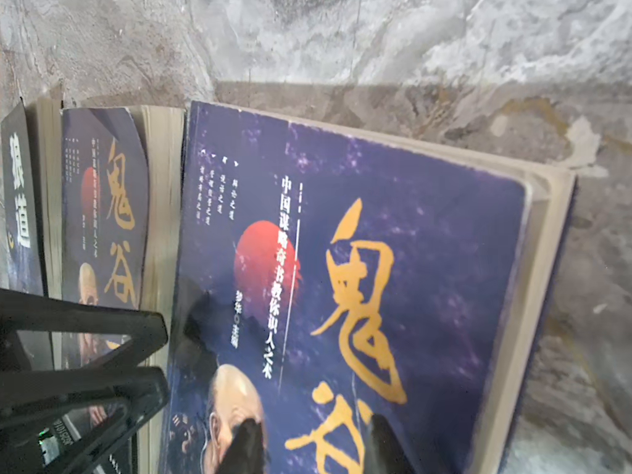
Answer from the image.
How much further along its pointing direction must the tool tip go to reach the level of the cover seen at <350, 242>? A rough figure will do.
Around 4 centimetres
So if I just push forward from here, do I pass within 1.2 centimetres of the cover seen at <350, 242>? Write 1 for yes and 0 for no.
0
